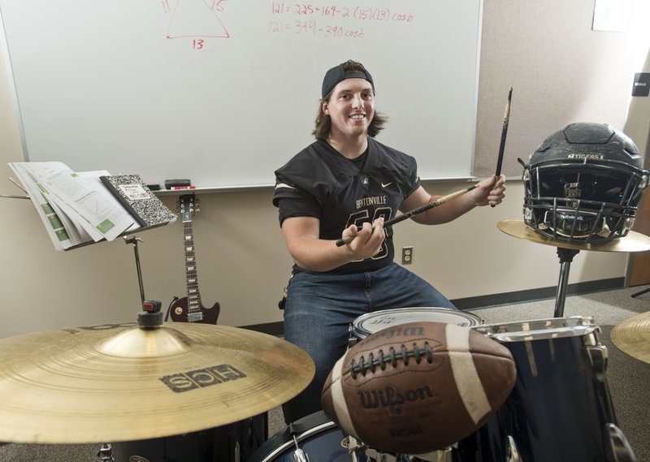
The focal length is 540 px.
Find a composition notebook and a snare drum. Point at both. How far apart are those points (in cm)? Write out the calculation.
Composition notebook: at (138, 200), depth ≈ 174.8 cm
Snare drum: at (409, 316), depth ≈ 135.5 cm
Gap in the image plane ≈ 86.9 cm
Depth gap = 174.8 - 135.5 = 39.3 cm
Total distance = sqrt(gap in the image plane^2 + depth gap^2) = sqrt(86.9^2 + 39.3^2) = 95.4 cm
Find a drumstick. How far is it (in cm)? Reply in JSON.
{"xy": [413, 212], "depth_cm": 133.1}
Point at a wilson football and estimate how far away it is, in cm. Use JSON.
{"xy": [418, 386], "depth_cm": 79.4}
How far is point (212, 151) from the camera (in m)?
2.181
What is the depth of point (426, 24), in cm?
238.0
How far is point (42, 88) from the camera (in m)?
1.940
